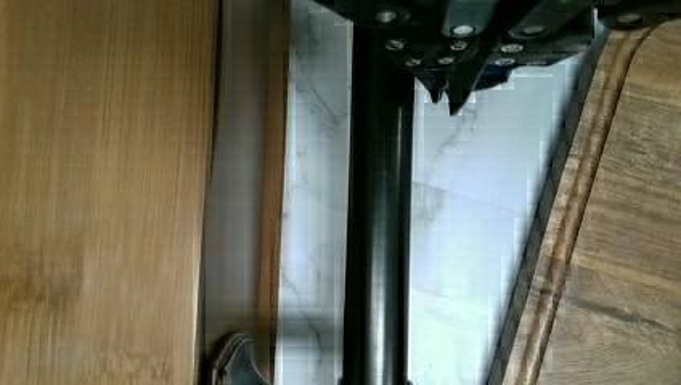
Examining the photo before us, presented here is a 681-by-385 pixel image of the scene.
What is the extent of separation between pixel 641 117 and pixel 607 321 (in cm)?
9.6

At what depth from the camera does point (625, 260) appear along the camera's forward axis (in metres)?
0.23

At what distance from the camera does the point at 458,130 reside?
0.23 metres

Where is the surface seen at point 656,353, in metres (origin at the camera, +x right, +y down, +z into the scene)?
(0.139, 0.075, 0.224)

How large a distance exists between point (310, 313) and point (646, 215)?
16.1cm

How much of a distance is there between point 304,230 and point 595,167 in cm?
13.8

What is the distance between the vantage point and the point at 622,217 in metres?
0.23

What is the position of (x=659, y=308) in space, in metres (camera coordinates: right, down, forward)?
(0.142, 0.055, 0.226)

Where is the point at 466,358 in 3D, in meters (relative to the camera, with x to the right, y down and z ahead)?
(0.054, 0.078, 0.225)

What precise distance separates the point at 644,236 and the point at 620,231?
0.01 metres

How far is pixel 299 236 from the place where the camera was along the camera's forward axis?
22.8 cm

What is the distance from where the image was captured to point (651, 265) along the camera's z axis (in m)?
0.23

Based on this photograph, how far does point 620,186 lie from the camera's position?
0.754ft

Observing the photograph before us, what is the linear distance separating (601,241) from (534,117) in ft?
0.21

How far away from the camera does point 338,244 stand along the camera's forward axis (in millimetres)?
228

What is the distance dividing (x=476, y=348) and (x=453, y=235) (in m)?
0.05

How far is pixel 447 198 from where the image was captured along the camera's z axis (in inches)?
9.07

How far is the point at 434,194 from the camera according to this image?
230 mm
